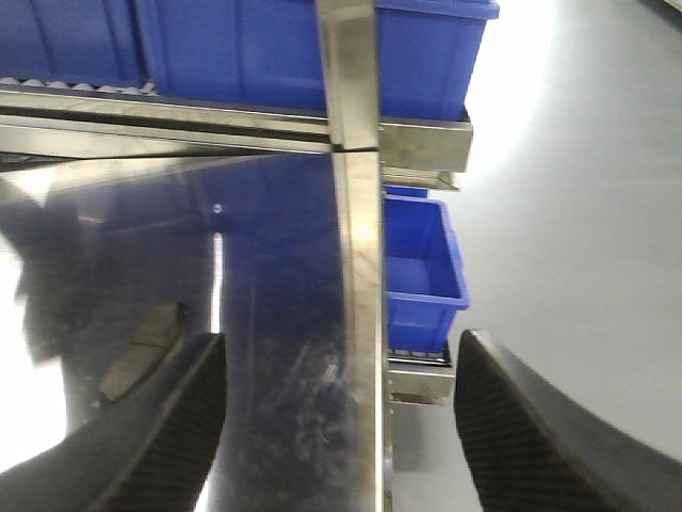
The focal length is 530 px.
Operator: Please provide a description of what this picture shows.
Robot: The picture shows two black gripper fingers above a shiny dark blue surface with a small greyish-brown item on it, alongside metal rails, blue bins and a grey floor.
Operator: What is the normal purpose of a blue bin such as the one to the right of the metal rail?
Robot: It is normally used for holding and storing items.
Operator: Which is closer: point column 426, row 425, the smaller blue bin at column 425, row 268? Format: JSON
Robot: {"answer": "point column 426, row 425"}
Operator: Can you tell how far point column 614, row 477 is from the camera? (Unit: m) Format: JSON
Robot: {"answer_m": 0.064}
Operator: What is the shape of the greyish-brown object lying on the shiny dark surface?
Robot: Elongated with rounded corners
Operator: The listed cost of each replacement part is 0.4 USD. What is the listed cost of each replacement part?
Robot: 0.4 USD
